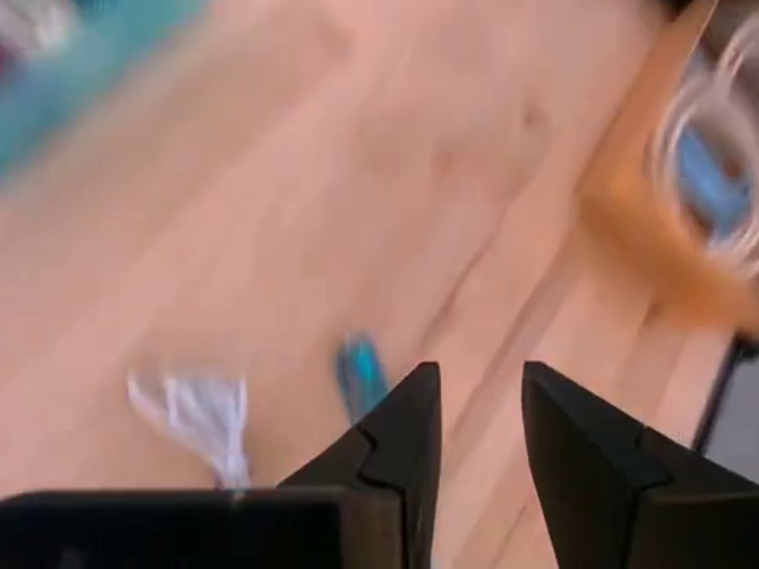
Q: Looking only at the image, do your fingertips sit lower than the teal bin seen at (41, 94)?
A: Yes.
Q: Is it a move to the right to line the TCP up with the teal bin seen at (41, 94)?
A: No.
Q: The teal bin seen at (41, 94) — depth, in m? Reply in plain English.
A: The camera is separated from the teal bin seen at (41, 94) by 0.232 m.
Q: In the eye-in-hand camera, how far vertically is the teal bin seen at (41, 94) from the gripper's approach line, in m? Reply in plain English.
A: Seen from the wrist camera, the teal bin seen at (41, 94) sits off the gripper axis vertically, at 0.060 m up.
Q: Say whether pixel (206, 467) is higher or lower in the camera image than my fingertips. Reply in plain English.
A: In the camera image, pixel (206, 467) appears lower than the fingertips.
